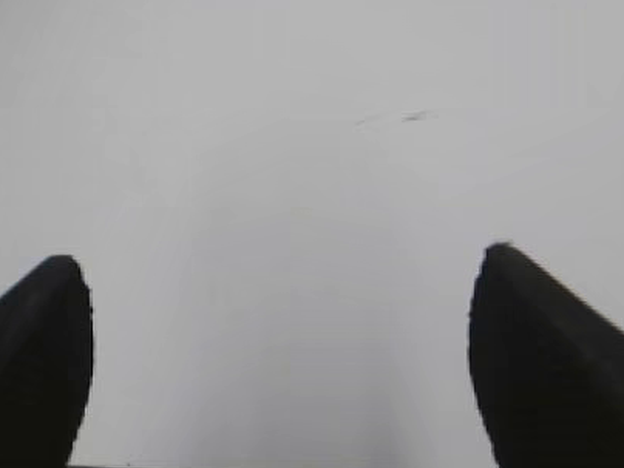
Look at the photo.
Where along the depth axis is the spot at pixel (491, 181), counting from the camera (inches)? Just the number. 14.8
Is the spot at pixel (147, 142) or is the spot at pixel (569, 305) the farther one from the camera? spot at pixel (147, 142)
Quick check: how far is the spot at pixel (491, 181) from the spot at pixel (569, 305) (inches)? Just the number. 11.2
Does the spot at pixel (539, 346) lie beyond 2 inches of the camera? Yep.
